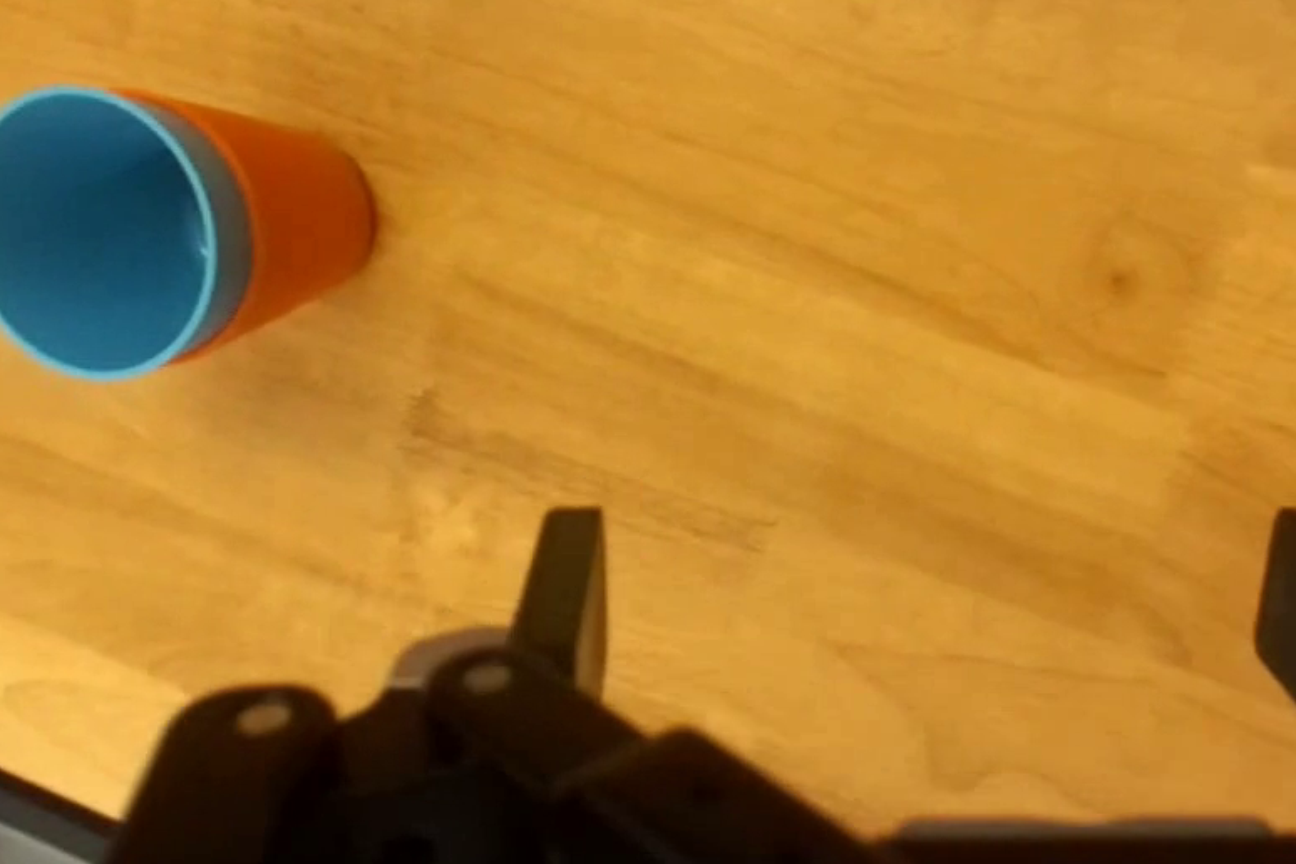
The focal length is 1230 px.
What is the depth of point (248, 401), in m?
0.45
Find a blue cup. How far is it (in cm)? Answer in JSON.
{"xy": [106, 221], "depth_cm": 38.8}
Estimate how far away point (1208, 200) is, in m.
0.35
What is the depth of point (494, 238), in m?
0.41
